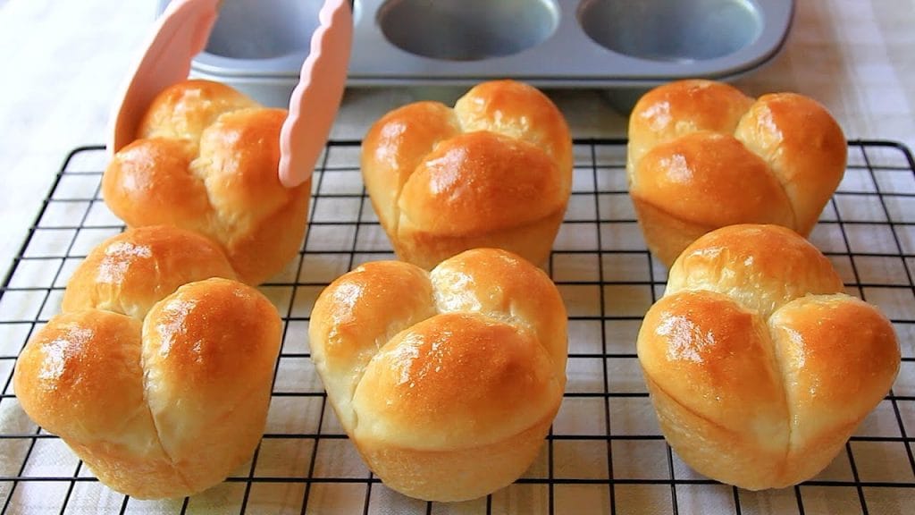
The direct distance between the surface at (344, 253) and the bread roll at pixel (155, 364) works out to 11 cm.
The bread roll at pixel (155, 364) has a depth from the camera of 35 cm.
The depth of the surface at (872, 383) is 35 cm.
The distance between the lens and the surface at (29, 292) is 44 cm.
The camera sees the surface at (407, 372) at a depth of 34 cm.
Between the surface at (29, 292) and the surface at (407, 372), the distance is 17 cm.
In camera coordinates, the surface at (344, 253) has a depth of 45 cm.
